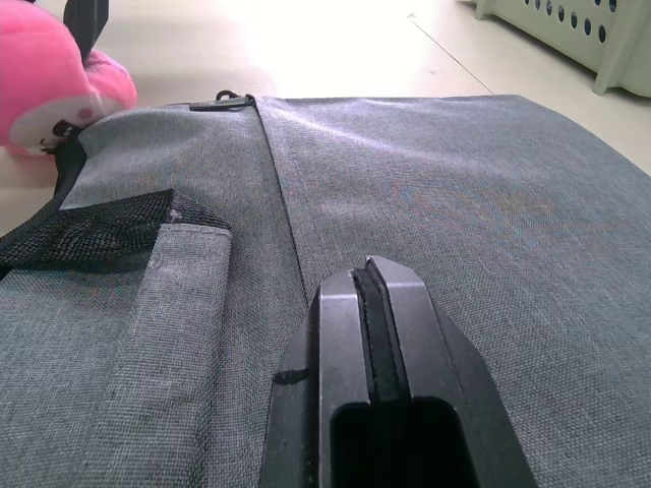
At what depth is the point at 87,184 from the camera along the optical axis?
0.15 m

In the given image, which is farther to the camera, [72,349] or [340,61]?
[340,61]

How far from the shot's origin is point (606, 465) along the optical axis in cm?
8.1

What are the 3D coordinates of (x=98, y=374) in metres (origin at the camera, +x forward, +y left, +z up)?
(0.097, 0.056, -0.034)

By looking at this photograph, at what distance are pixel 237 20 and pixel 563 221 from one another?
14.28 inches

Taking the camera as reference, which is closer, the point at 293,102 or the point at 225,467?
the point at 225,467

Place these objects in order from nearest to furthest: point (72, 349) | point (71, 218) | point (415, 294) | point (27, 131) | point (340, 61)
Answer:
point (415, 294)
point (72, 349)
point (71, 218)
point (27, 131)
point (340, 61)

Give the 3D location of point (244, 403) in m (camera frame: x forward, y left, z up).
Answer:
(0.093, 0.020, -0.039)

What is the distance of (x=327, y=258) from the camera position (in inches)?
4.80

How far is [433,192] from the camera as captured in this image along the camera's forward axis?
0.498 feet

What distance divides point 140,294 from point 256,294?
0.100ft

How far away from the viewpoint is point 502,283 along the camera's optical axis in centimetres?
11.5

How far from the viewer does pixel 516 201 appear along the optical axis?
5.82 inches

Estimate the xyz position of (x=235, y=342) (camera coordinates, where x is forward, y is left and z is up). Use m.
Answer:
(0.103, 0.024, -0.027)

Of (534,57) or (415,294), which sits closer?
(415,294)

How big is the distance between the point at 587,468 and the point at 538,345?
0.03 m

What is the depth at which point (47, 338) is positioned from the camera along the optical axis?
4.07 inches

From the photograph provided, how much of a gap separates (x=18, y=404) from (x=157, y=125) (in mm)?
128

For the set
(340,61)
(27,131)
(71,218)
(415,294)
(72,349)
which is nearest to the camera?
(415,294)

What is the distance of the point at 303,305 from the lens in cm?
11.2

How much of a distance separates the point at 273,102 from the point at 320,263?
12.5 centimetres

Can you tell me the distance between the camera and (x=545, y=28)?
39.8 cm

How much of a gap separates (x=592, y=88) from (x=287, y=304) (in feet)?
1.11
